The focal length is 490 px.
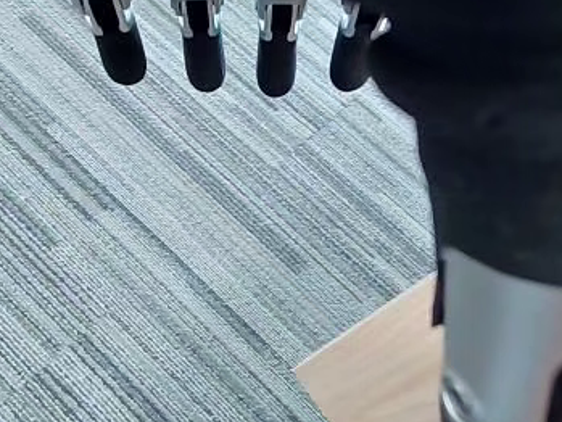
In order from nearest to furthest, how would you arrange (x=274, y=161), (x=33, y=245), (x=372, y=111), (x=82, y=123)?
(x=33, y=245) → (x=82, y=123) → (x=274, y=161) → (x=372, y=111)

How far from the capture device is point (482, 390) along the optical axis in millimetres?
69

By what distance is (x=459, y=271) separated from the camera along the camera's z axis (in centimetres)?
6.3

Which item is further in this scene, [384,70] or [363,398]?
[363,398]

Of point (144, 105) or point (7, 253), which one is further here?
point (144, 105)

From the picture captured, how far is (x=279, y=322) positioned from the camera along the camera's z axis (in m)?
0.59

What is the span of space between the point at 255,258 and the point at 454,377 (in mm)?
559

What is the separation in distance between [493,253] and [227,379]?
0.51 metres

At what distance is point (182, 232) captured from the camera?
59.8 centimetres

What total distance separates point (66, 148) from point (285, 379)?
37.5cm

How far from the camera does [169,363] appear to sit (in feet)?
1.66

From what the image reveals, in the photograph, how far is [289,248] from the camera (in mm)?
664

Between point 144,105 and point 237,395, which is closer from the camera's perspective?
point 237,395

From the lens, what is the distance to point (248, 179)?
69.9 centimetres

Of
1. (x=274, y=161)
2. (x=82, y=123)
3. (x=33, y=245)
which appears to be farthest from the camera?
(x=274, y=161)

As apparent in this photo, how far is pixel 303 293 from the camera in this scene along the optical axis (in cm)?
63.3

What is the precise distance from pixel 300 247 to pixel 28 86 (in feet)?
1.37

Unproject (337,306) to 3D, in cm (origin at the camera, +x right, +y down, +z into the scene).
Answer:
(7.3, 12.2, 64.7)

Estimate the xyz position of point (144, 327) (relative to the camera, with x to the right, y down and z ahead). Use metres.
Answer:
(-0.143, 0.120, 0.513)

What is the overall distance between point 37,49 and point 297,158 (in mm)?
408

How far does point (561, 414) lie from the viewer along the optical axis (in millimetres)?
67

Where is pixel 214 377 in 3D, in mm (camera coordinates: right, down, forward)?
(-69, 172, 520)

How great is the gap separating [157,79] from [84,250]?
31.4 centimetres
